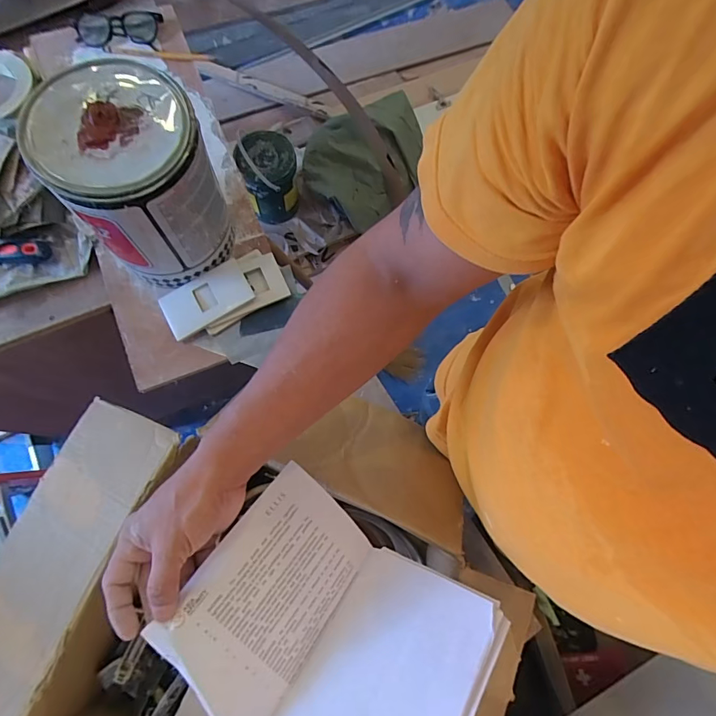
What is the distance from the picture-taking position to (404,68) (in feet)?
5.575

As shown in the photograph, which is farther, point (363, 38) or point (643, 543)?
point (363, 38)

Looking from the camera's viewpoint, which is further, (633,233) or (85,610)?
(85,610)

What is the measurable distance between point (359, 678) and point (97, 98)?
0.598 metres

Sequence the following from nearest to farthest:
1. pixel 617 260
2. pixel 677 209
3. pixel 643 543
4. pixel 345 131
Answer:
pixel 677 209, pixel 617 260, pixel 643 543, pixel 345 131

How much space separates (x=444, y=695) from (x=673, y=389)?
1.065 ft

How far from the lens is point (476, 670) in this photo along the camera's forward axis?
0.365 meters

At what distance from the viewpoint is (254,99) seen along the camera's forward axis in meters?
1.537

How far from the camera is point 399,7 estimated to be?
6.117 ft

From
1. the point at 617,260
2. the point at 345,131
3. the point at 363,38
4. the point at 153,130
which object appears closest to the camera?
the point at 617,260

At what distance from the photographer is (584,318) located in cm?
21.9

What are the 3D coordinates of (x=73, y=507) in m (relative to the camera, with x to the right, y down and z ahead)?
(-0.336, 0.176, 0.513)

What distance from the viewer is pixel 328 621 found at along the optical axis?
433mm

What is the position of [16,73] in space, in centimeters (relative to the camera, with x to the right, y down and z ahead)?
(-52.2, -43.4, 66.4)

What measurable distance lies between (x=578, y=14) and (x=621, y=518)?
0.247m

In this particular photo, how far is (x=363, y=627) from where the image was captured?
417 mm

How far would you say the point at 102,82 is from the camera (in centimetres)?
42.4

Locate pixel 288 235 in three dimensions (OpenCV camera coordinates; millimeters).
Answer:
(-215, -377, 1334)

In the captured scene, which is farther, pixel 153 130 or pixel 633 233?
pixel 153 130

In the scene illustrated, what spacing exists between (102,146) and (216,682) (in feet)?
1.628

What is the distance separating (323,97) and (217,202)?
121.2 cm

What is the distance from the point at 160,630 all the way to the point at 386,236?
0.376 metres

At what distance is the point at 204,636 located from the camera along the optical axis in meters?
0.373
